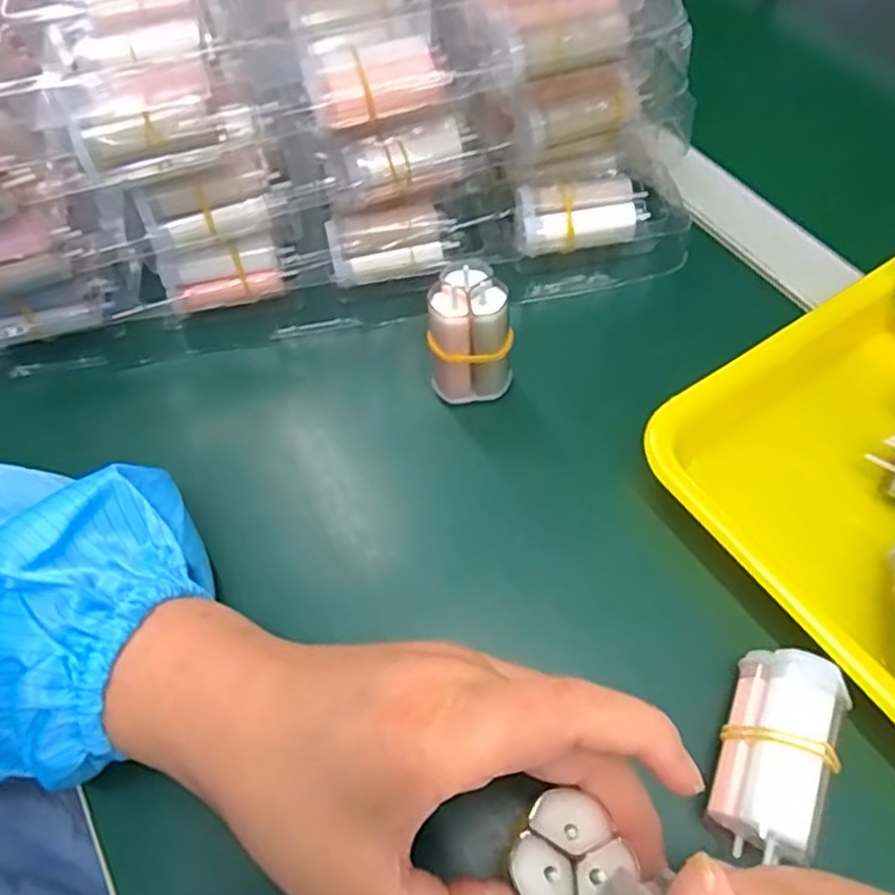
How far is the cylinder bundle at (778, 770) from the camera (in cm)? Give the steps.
Opposite edges: (803, 650), (764, 864)
Actual size: about 7.7 cm
Size in pixels = sqrt((803 - 764)^2 + (864 - 650)^2) = 218 px
Focal length: about 710 px
Distance = focal length * actual size / size in pixels = 710 * 7.7 / 218 = 25.1 cm
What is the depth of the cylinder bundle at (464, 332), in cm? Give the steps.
Opposite edges: (461, 262), (476, 402)
Actual size: about 6.7 cm
Size in pixels = sqrt((476 - 461)^2 + (402 - 262)^2) = 141 px
Distance = focal length * actual size / size in pixels = 710 * 6.7 / 141 = 33.7 cm
